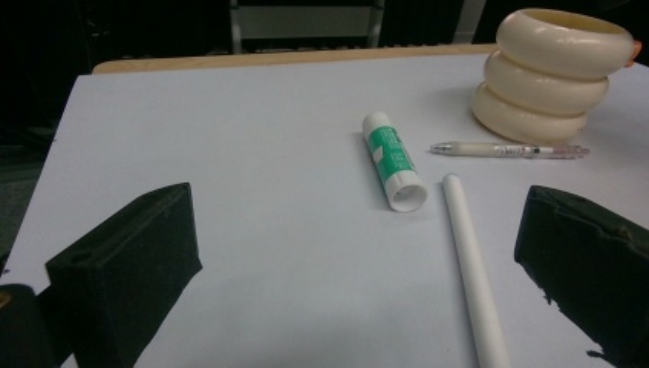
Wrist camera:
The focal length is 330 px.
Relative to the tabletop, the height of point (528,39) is 86 millimetres.
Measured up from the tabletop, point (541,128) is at 23 millimetres.
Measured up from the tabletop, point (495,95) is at 32 millimetres.
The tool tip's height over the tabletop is 77 millimetres.
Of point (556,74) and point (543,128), point (556,74) is higher.
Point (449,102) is 0 millimetres above the tabletop.
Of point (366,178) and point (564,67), point (366,178) is lower.
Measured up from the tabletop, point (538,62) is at 73 millimetres.
